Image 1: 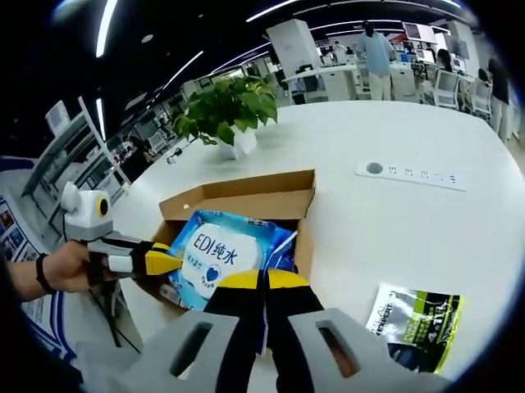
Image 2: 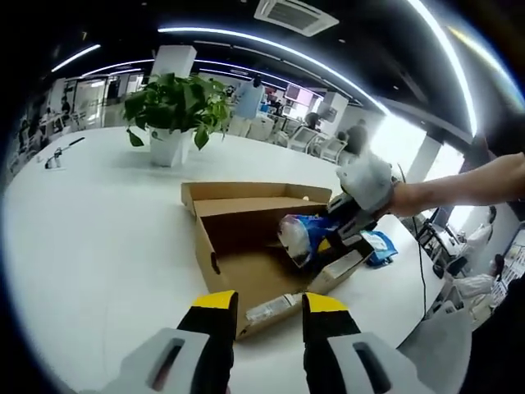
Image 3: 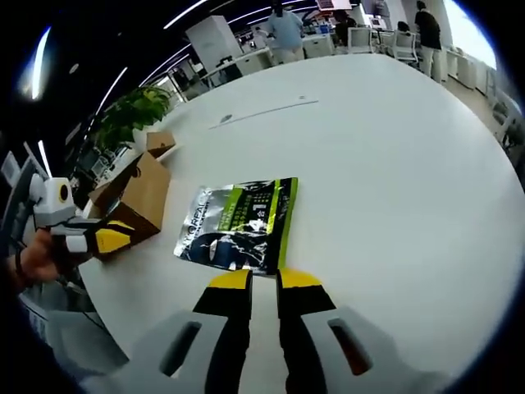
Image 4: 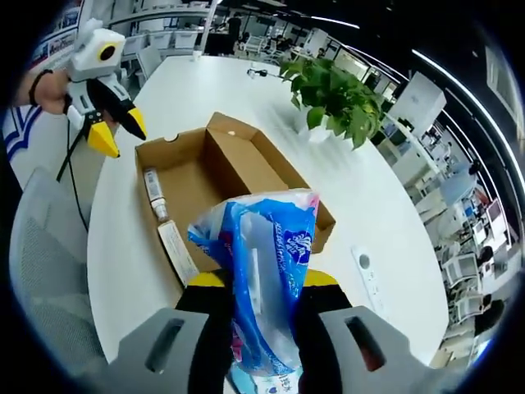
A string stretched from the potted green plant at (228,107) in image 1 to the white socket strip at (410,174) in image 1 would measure 51.7 centimeters.
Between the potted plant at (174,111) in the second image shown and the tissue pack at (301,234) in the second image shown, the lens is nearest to the tissue pack.
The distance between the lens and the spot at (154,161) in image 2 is 43.7 centimeters.
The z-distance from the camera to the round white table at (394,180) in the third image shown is 15.9 centimeters.
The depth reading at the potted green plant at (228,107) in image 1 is 46.9 centimeters.
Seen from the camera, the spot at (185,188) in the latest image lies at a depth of 33.0 centimeters.
